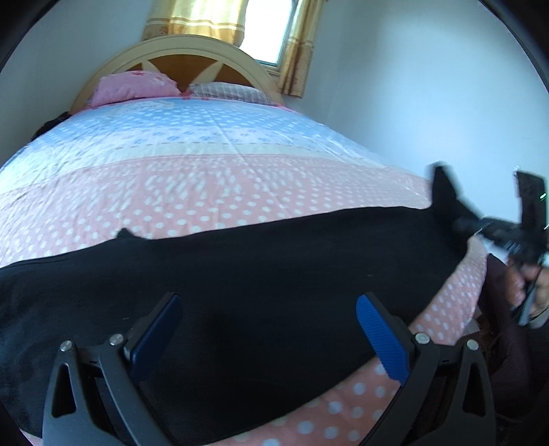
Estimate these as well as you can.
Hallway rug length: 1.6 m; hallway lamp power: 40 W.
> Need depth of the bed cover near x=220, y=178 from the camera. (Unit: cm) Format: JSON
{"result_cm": 29.3}
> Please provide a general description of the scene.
The photo shows a bedroom in which a black garment or cloth is spread across a patterned bed, with pillows, a headboard and a curtained window in the background. Gripper jaws are visible along the lower edge, and at the right a person's hand holds a similar dark device near the far end of the black fabric.
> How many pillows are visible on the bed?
Two pillows are visible on the bed.
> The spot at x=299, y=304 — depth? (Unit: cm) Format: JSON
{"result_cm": 14.9}
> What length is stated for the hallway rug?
1.6 m.
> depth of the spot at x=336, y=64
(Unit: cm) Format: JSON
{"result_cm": 161.4}
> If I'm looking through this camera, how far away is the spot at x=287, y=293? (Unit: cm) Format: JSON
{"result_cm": 15.3}
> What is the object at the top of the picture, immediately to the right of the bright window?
It is a curtain.
